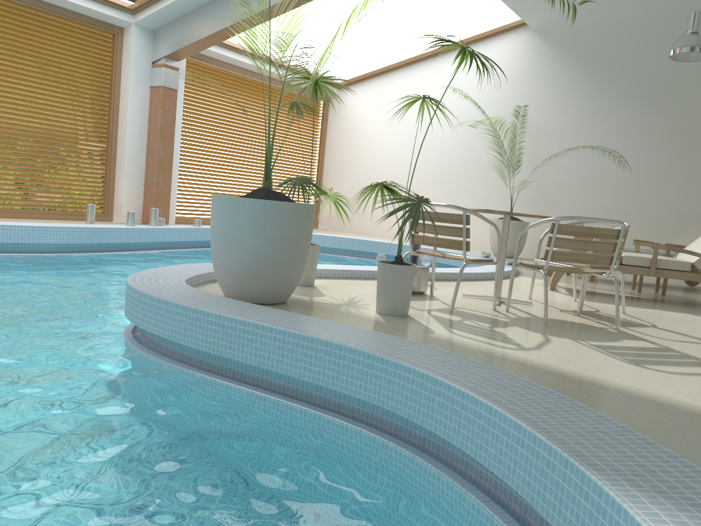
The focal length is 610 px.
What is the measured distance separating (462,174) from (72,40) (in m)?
7.17

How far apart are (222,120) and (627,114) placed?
7.25 metres

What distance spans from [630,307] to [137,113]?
25.0 ft

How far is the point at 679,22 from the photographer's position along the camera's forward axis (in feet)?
32.1

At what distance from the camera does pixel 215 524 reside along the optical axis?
171cm

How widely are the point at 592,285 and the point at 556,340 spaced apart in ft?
12.4

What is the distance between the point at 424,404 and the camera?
2.27 m

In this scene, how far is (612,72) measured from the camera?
10384mm

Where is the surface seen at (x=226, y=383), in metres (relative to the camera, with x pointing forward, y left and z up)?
(2.96, 0.60, -0.59)

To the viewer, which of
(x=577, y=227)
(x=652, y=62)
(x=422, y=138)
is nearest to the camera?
(x=577, y=227)

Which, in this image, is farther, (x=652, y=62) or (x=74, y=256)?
(x=652, y=62)

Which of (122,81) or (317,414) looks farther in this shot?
(122,81)

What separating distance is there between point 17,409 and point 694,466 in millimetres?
2358

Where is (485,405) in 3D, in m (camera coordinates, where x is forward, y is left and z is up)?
(1.98, -0.44, -0.46)

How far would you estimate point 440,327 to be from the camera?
3593 millimetres

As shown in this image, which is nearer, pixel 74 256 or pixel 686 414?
pixel 686 414

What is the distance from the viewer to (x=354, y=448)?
2.33m

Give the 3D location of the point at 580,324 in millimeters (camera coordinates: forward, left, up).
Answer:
(4183, -1582, -422)

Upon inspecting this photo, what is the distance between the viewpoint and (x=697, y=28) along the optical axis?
24.8ft

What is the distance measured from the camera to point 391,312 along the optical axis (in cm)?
379

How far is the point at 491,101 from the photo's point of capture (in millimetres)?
11609

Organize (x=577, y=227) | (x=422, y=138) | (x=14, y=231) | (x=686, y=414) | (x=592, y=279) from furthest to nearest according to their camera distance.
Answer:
(x=422, y=138)
(x=592, y=279)
(x=14, y=231)
(x=577, y=227)
(x=686, y=414)

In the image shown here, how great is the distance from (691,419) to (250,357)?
1851mm
